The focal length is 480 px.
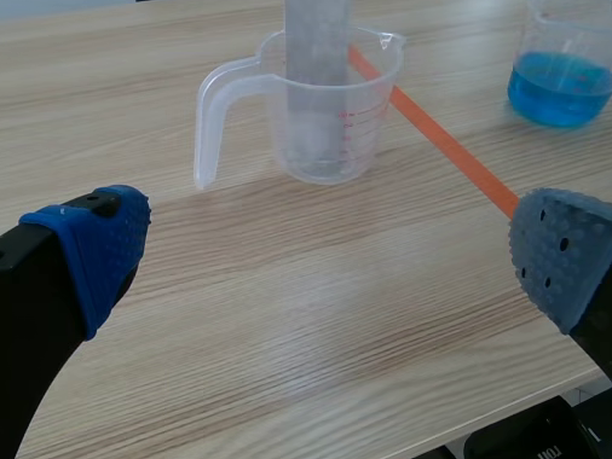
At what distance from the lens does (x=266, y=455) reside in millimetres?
209

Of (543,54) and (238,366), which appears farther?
(543,54)

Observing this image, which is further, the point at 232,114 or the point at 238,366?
the point at 232,114

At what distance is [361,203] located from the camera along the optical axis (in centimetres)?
32.6

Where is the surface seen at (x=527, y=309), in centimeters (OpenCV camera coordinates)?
(12.3, 4.5, 27.0)

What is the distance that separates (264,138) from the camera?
1.236ft

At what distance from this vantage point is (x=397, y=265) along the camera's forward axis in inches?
11.37

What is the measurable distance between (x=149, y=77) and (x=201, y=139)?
18.8 centimetres

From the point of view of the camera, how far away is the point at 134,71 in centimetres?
44.9

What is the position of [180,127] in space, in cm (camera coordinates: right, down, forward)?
(-10.3, -8.4, 38.5)

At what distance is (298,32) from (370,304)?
18.8 centimetres

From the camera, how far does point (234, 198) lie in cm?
32.5

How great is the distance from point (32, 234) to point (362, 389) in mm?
184

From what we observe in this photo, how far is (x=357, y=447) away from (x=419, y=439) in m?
0.028

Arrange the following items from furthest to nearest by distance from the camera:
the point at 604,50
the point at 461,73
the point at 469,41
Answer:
the point at 469,41
the point at 461,73
the point at 604,50

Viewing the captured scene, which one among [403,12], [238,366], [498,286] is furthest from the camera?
[403,12]

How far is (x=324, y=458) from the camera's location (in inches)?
8.28

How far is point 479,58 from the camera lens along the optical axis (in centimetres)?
48.6

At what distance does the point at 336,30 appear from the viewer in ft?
1.060

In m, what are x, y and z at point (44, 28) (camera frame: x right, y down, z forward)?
(-0.296, -0.228, 0.514)

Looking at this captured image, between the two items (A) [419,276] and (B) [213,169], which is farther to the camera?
(B) [213,169]

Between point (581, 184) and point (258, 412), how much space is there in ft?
0.920

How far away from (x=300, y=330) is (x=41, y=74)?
1.227ft
